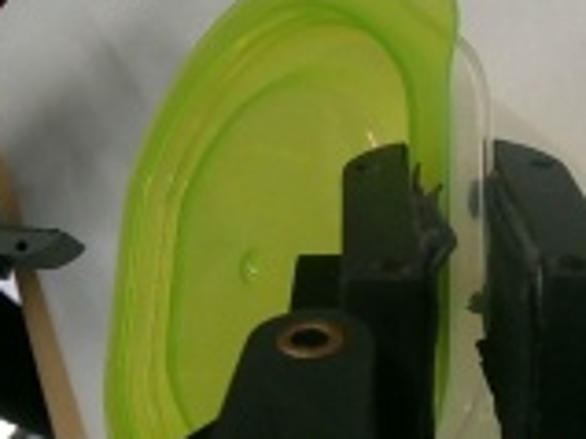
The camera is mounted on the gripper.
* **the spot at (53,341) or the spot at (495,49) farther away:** the spot at (53,341)
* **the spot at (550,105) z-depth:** 18.8 cm
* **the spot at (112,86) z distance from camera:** 33.0 cm
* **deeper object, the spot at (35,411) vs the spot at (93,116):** the spot at (35,411)
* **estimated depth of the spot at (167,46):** 31.5 cm
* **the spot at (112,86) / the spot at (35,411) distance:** 25.8 cm
